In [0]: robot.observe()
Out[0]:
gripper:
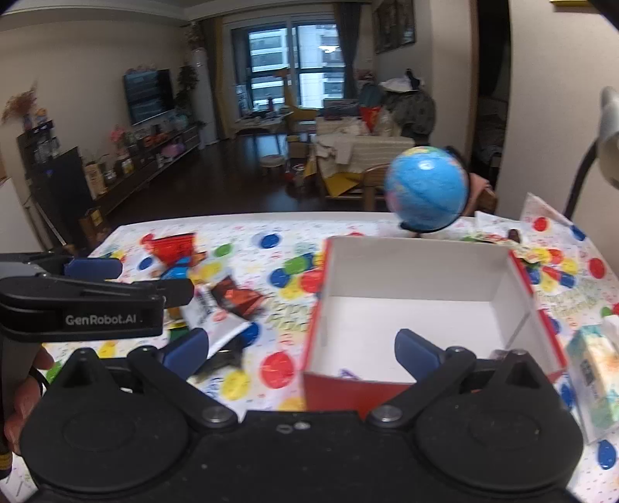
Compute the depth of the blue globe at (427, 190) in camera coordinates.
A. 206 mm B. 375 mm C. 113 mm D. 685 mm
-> B
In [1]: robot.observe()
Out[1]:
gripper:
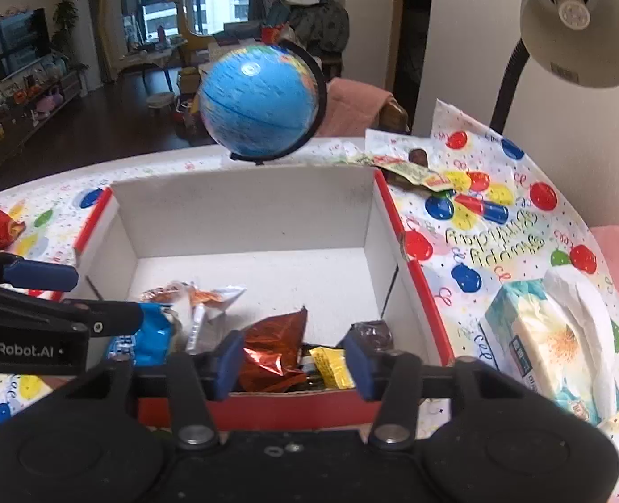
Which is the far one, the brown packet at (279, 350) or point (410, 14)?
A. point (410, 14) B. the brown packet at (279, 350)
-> A
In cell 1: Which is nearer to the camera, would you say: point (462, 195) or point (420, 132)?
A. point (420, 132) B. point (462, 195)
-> B
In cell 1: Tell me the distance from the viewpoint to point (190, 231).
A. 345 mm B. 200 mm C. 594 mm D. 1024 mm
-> A
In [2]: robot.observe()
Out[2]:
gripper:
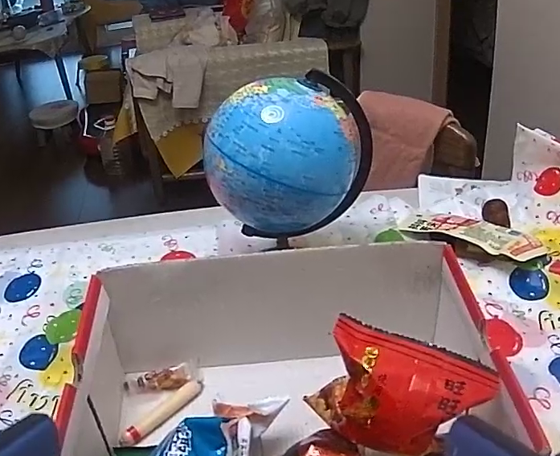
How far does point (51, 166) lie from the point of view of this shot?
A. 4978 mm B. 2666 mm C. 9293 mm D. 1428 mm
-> B
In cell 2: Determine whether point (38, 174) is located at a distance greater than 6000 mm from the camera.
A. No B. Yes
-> A
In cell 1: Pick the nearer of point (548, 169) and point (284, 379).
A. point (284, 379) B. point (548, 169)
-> A
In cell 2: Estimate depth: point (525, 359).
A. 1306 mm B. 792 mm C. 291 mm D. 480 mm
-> D
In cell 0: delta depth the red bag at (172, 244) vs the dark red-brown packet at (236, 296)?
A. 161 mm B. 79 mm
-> B
